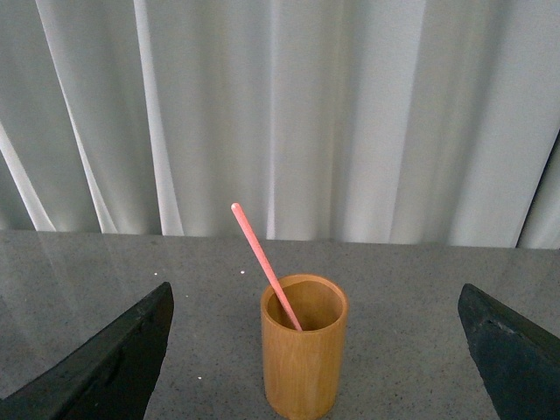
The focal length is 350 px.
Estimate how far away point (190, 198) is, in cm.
61.6
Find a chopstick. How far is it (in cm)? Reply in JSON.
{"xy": [263, 257], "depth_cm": 33.3}
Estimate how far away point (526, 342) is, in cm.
7.5
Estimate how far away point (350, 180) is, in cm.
59.6
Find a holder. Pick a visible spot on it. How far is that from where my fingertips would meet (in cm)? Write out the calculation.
Where the fingertips would meet: at (308, 293), depth ≈ 10.0 cm
Holder: at (302, 368), depth ≈ 31.1 cm
Forward = object depth - fingertip depth = 31.1 - 10.0 = 21.1 cm
Right of the fingertips ≈ 1.1 cm
Down from the fingertips ≈ 11.6 cm
Distance = sqrt(forward^2 + right^2 + down^2) = sqrt(21.1^2 + 1.1^2 + 11.6^2) = 24.1 cm
